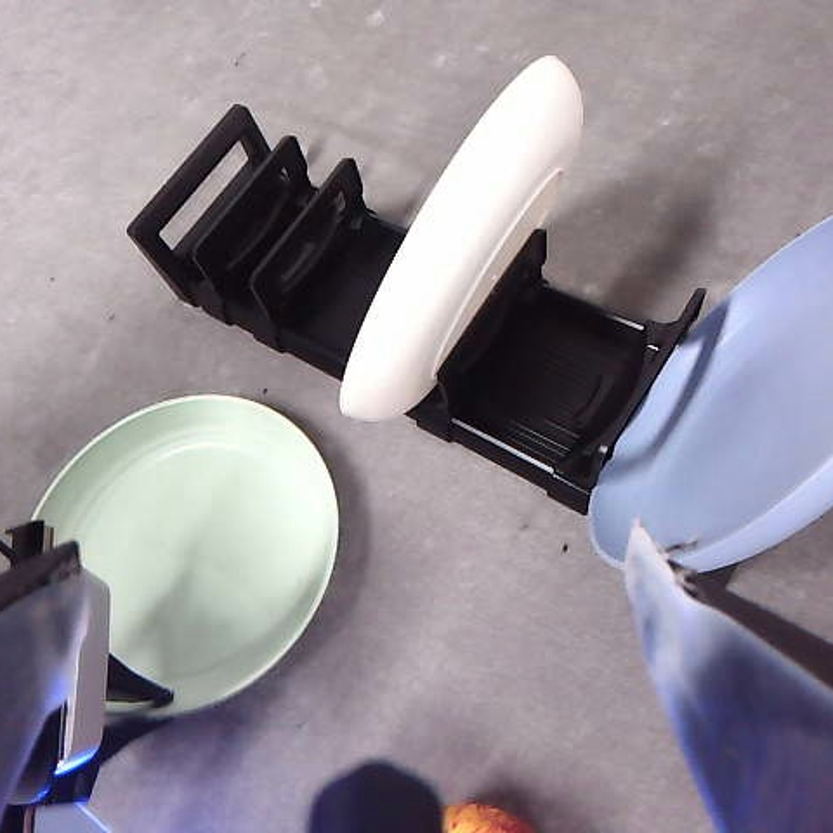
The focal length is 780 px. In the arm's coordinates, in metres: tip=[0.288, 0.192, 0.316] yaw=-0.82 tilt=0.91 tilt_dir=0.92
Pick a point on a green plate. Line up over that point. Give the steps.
Green plate: pixel (198, 504)
Where the gripper would land: (483, 764)
Offset right in the picture ≈ -0.166 m
Offset up in the picture ≈ 0.148 m
Picture right, in the arm's axes = (cos(yaw), sin(yaw)) = (cos(-0.82), sin(-0.82)) = (0.682, -0.731)
Picture up, in the arm's axes = (-sin(yaw), cos(yaw)) = (0.731, 0.682)
Move = offset right × picture right + offset up × picture up = -0.166 × (0.682, -0.731) + 0.148 × (0.731, 0.682) = (-0.005, 0.222) m
Target = tip + move = (0.288, 0.192) + (-0.005, 0.222) = (0.283, 0.414) m
Length of the move = √((-0.005)² + 0.222²) = 0.222 m
Lined up before moving (within 0.02 m)? 0.222 ≥ 0.02, so no
